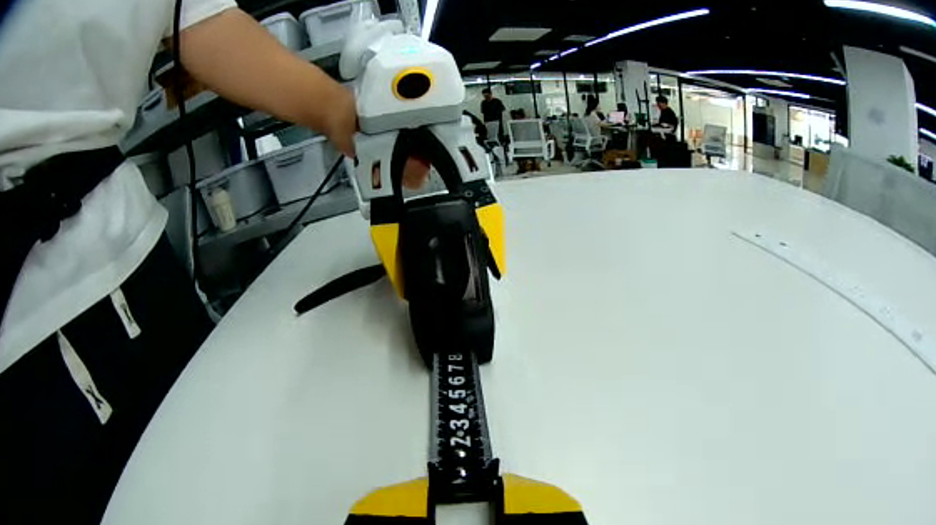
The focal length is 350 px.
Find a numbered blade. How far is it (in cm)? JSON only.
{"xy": [464, 470], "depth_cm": 11.7}
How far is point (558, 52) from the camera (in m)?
4.691
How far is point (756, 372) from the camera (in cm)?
14.3
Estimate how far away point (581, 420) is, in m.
0.147
